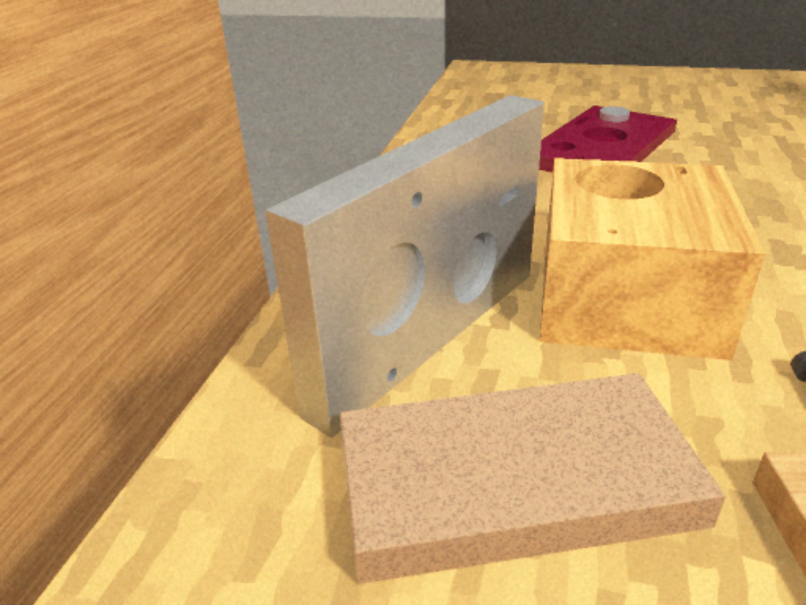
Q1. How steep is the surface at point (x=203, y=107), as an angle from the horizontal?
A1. 90 degrees

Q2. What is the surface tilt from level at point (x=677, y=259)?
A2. 90 degrees

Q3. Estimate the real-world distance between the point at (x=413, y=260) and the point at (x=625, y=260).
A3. 4 inches

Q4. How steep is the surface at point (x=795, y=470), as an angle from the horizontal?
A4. 0 degrees

